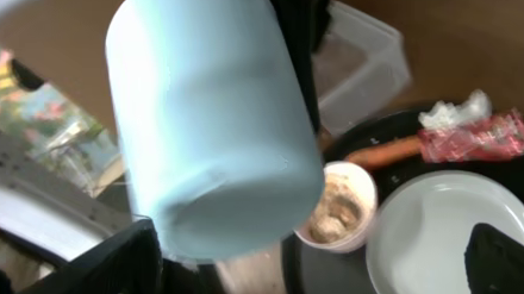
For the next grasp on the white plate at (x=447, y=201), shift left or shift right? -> right
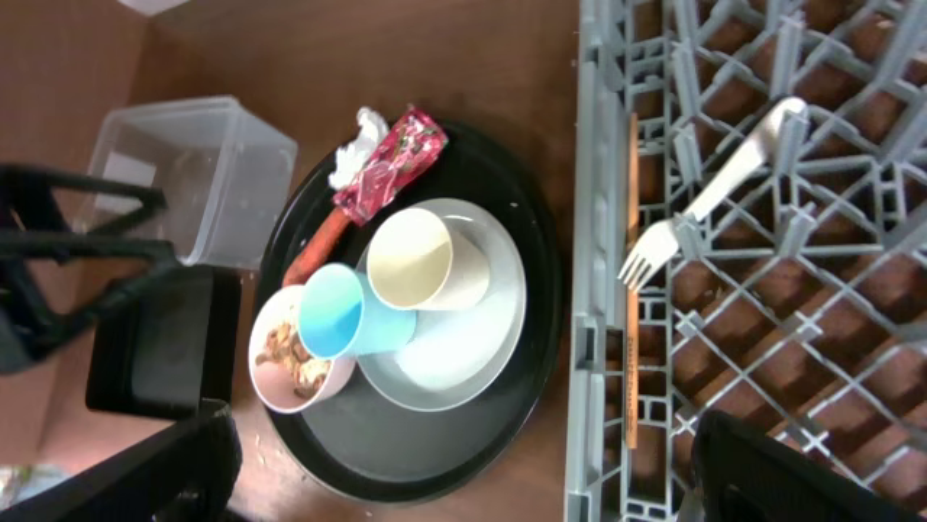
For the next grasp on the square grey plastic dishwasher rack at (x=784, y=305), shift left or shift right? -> right
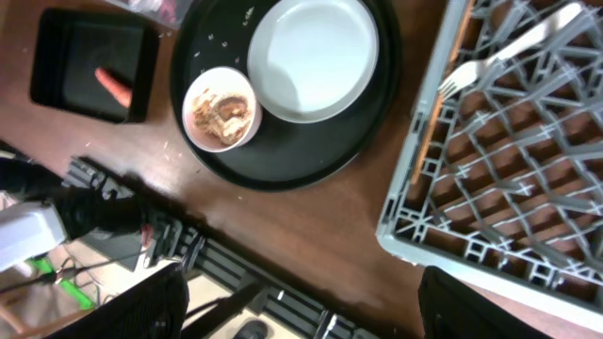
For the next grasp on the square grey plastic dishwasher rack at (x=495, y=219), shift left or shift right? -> right
